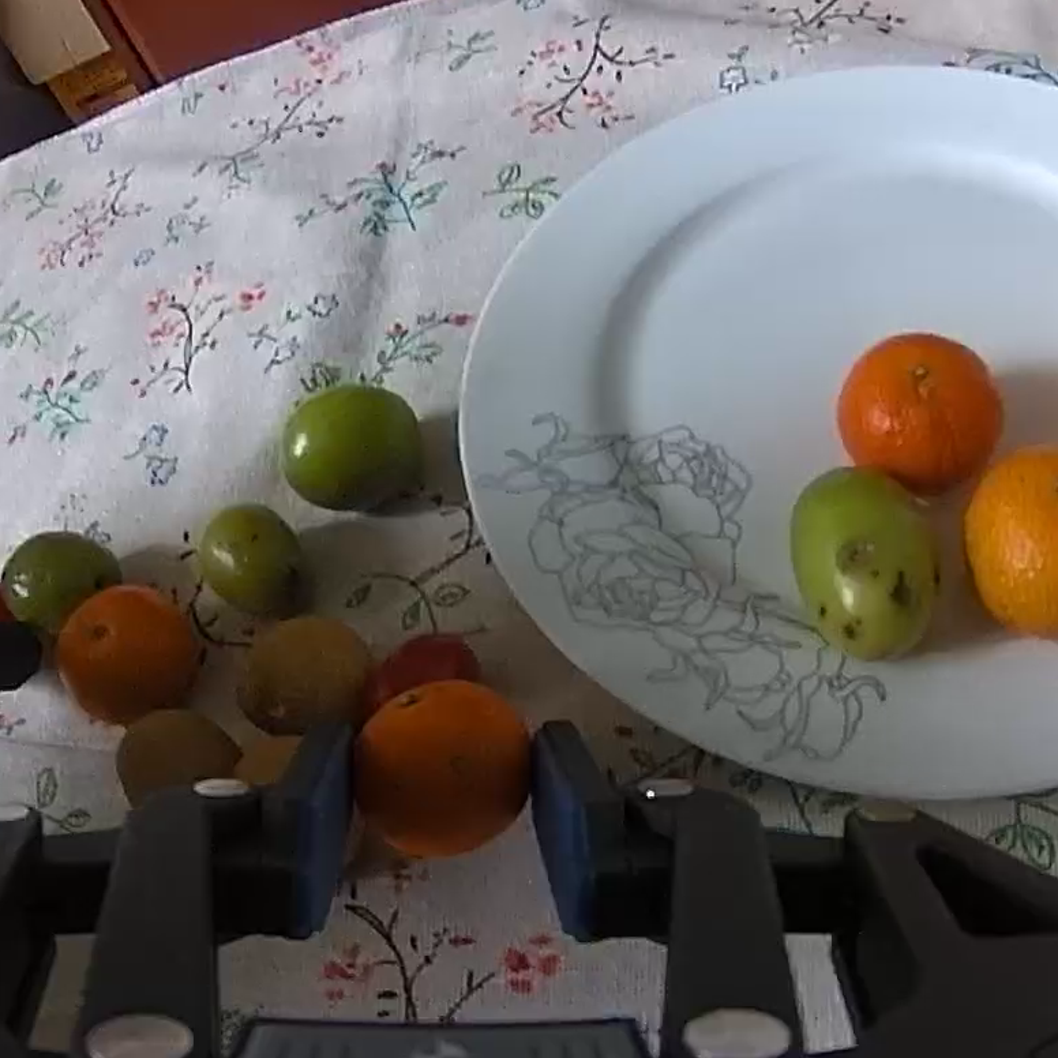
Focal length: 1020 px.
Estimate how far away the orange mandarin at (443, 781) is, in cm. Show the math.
True size ≈ 2.5 cm
Endpoints: (443, 679), (443, 858)
Size in the image = 858 - 679 = 179 px
Depth = focal length · true size / size in the image = 1020 · 2.5 / 179 = 14.2 cm
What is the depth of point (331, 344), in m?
0.28
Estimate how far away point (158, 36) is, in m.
0.39
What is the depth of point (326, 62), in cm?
37.7
